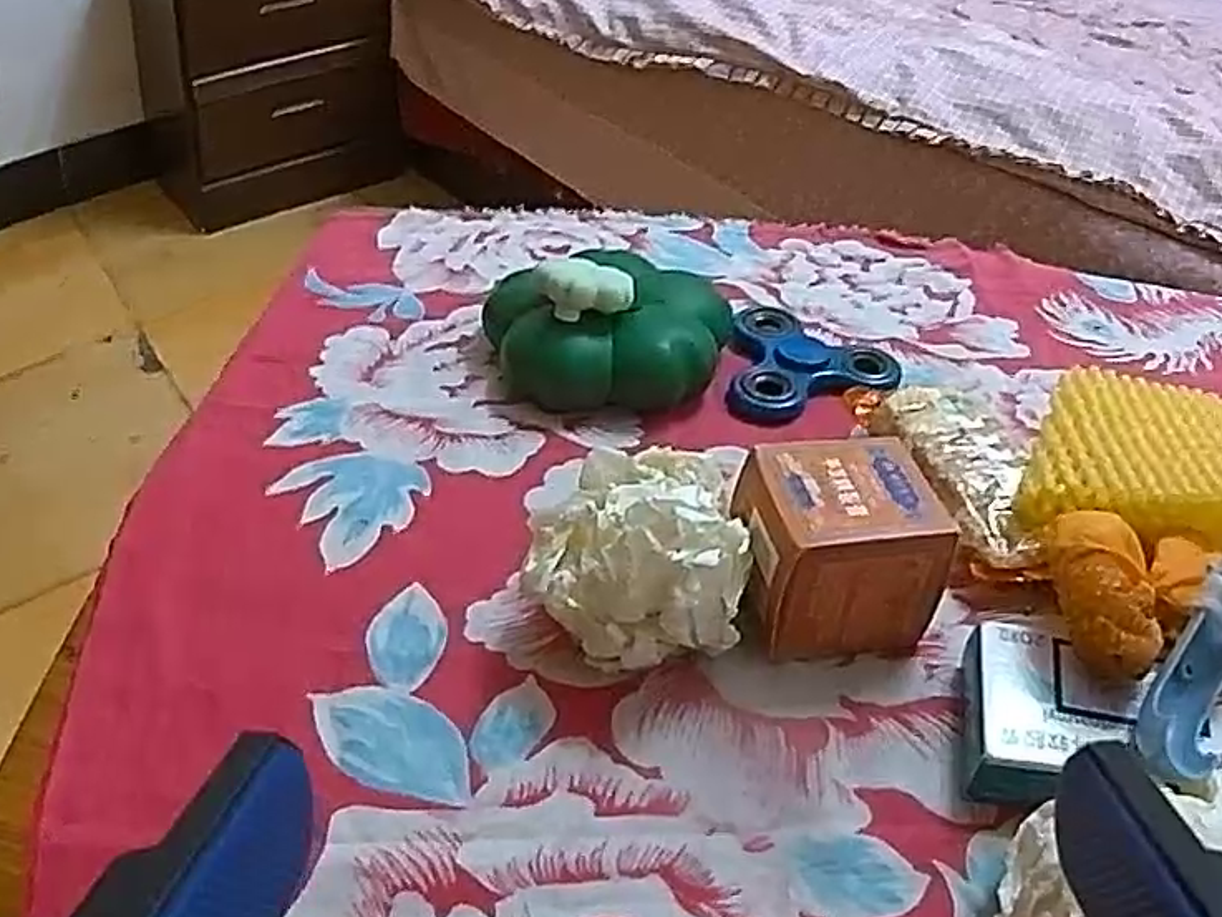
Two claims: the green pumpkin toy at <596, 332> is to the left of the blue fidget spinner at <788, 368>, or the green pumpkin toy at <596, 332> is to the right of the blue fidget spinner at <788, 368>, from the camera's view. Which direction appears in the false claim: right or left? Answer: right
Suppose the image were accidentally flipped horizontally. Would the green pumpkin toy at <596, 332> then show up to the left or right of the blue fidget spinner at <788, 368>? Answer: right
